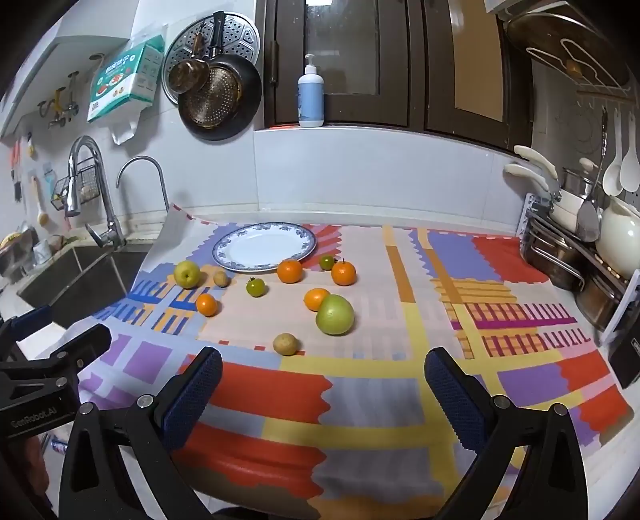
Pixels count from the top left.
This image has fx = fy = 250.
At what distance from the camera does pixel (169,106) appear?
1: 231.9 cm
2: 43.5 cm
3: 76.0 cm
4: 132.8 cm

2

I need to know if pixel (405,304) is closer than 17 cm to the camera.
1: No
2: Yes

1

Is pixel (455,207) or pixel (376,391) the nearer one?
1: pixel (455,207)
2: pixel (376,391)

2

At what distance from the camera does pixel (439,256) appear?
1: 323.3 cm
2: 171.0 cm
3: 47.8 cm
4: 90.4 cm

3

